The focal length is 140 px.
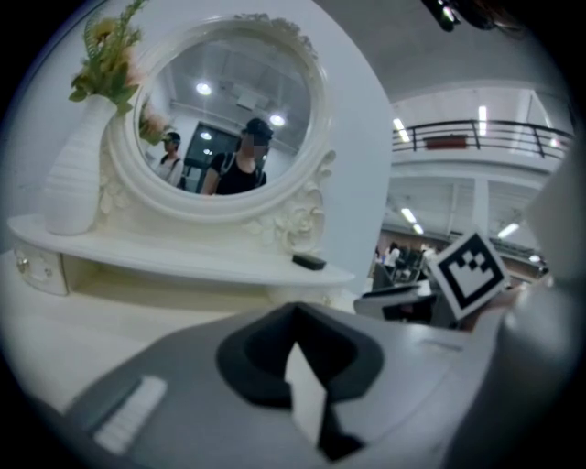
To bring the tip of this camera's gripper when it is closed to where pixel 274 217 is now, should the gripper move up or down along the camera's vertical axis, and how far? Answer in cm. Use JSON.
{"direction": "up", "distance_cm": 9.3}

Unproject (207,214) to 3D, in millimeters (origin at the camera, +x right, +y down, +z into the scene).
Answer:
(-161, -37, 231)

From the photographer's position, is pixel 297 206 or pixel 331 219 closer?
pixel 297 206

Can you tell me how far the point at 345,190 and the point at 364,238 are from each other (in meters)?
0.29

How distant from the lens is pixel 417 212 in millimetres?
3260

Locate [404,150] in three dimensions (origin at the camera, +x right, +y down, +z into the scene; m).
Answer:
(2.328, -1.780, 2.192)

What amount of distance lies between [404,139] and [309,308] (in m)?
4.14

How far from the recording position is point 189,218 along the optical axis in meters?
0.21

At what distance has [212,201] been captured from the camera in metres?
0.23

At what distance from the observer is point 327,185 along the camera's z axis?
453 millimetres

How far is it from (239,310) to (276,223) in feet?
0.66

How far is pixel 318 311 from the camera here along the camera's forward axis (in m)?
0.09

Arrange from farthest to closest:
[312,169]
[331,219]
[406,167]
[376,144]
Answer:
1. [406,167]
2. [376,144]
3. [331,219]
4. [312,169]

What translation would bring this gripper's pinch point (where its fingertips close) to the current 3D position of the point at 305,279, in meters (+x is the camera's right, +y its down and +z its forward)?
(0.011, 0.025, 0.121)

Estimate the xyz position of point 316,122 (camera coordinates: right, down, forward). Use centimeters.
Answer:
(6.5, -32.8, 33.5)

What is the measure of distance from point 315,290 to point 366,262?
1.914ft

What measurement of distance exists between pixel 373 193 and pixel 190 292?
2.639 feet

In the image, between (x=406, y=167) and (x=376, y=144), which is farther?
(x=406, y=167)

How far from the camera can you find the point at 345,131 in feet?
1.49

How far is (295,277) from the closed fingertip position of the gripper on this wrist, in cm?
12.0

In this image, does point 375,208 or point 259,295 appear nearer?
point 259,295

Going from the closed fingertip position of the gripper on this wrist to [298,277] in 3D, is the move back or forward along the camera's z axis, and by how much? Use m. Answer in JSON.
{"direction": "forward", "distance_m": 0.122}

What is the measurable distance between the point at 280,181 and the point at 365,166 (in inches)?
19.72

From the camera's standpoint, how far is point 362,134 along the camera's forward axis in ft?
1.70

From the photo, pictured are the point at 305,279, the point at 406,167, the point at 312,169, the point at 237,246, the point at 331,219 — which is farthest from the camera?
the point at 406,167

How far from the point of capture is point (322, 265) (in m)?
0.32

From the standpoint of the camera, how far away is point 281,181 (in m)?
0.29
